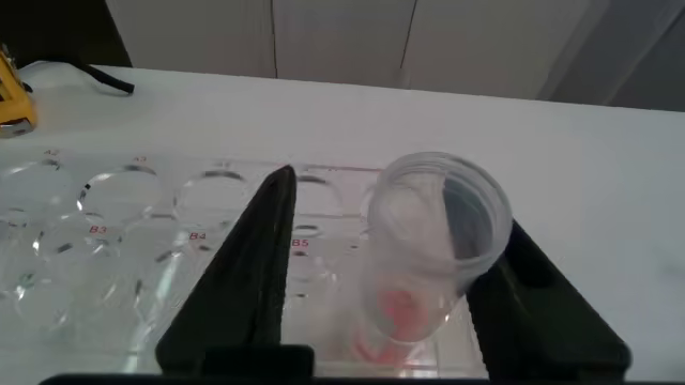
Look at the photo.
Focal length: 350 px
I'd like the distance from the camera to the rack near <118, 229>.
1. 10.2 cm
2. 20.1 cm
2.
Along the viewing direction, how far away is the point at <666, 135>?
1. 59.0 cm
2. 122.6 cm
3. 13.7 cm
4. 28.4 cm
4.
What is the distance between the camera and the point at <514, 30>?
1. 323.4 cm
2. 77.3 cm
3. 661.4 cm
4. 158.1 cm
2.
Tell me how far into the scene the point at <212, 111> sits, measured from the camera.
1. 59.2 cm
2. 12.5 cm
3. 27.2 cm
3.
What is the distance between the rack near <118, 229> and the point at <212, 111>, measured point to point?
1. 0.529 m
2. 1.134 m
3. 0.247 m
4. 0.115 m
4.
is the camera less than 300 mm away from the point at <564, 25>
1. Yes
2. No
2.
